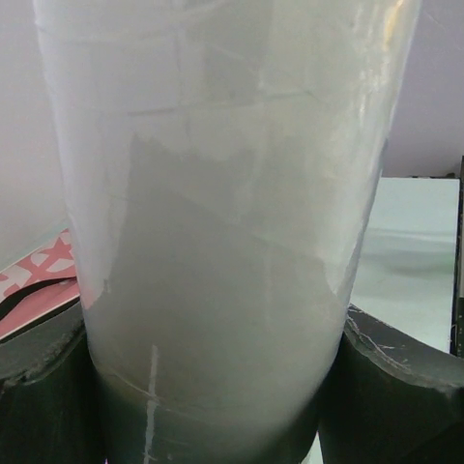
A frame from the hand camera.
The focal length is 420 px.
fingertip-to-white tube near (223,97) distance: 101 millimeters.
